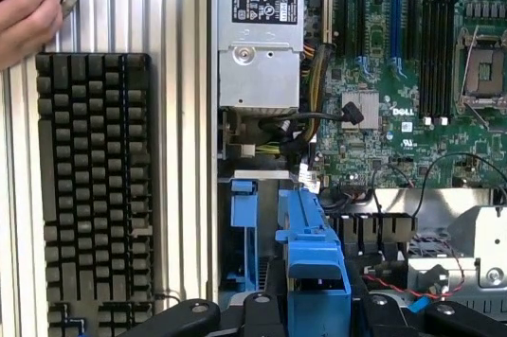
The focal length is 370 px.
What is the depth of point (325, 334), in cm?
11.8
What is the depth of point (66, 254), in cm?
42.5
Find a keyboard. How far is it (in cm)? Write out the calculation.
Pixel: (94, 135)
Edges: (42, 210), (151, 206)
Span in pixels = sqrt((151 - 42)^2 + (210 - 206)^2) = 109 px
True span: about 12.2 cm
Distance from the camera = focal length * true span / span in pixels = 370 * 12.2 / 109 = 41.4 cm
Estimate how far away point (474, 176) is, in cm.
46.4
